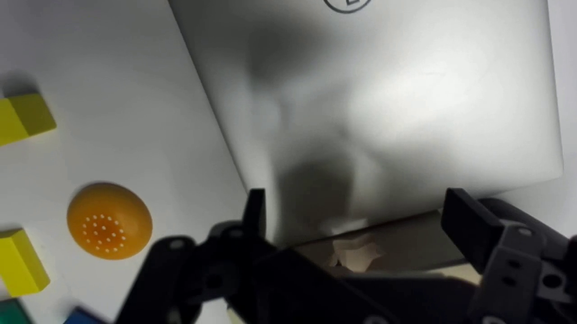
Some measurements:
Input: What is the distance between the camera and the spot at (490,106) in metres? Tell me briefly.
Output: Maybe 0.221 meters.
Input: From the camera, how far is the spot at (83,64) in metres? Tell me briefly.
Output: 0.235 meters from the camera.
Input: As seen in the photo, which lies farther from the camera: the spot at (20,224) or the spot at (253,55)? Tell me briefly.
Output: The spot at (20,224), by depth.
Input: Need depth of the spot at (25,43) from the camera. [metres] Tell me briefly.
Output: The camera is 0.232 meters from the spot at (25,43).
